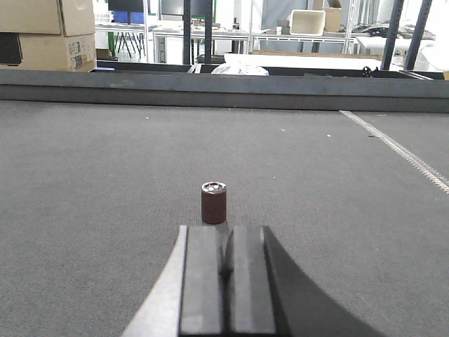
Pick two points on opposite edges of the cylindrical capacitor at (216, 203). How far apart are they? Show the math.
Actual size ≈ 2.9 cm
Opposite edges: (201, 203), (226, 203)
Size in pixels = 226 − 201 = 25 px
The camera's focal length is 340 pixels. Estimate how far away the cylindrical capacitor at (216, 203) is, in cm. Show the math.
Depth = focal length × actual size ÷ size in pixels = 340 × 2.9 ÷ 25 = 39.4 cm
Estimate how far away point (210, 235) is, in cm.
10.5
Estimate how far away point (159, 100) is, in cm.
90.1
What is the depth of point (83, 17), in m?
1.00
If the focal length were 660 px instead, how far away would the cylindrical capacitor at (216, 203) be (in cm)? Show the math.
Depth = focal length × actual size ÷ size in pixels = 660 × 2.9 ÷ 25 = 76.6 cm
